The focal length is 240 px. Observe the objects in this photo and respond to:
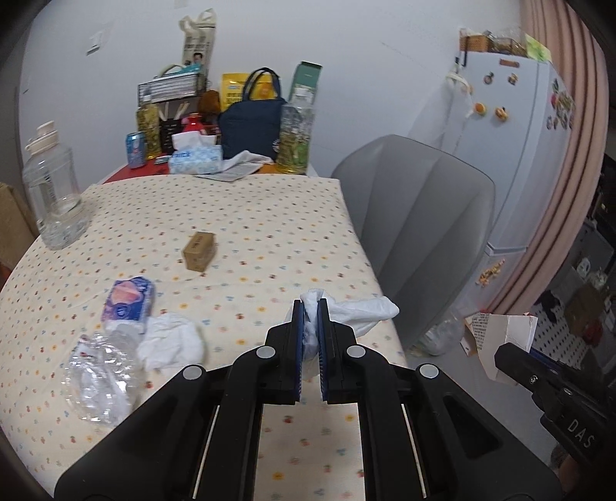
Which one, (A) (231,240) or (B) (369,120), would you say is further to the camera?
(B) (369,120)

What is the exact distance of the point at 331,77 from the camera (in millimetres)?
809

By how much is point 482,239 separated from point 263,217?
1.445 feet

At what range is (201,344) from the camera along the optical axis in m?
0.186

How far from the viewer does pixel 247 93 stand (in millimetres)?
605

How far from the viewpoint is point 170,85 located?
0.607 meters

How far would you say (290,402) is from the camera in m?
0.066

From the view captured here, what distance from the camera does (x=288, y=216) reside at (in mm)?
426

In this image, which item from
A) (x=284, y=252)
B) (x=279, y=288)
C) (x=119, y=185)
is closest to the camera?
(x=279, y=288)

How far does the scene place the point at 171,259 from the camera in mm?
292

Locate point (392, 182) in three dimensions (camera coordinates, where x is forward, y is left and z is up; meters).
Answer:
(0.616, -0.238, 0.178)

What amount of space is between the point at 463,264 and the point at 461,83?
0.946 meters

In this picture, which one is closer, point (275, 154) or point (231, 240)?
point (231, 240)

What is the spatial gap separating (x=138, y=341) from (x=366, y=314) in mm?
211

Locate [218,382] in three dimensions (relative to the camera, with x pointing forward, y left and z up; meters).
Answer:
(0.069, 0.031, -0.048)

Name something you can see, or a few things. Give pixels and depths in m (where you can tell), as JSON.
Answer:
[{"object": "crushed clear bottle", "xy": [100, 370]}, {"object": "crumpled white tissue", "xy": [357, 314], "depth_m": 0.140}, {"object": "blue-pink wrapper", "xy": [128, 304], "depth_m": 0.196}, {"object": "small brown box", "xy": [199, 251], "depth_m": 0.270}, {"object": "water jug", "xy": [52, 192]}]

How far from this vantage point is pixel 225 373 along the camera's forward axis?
2.88 inches
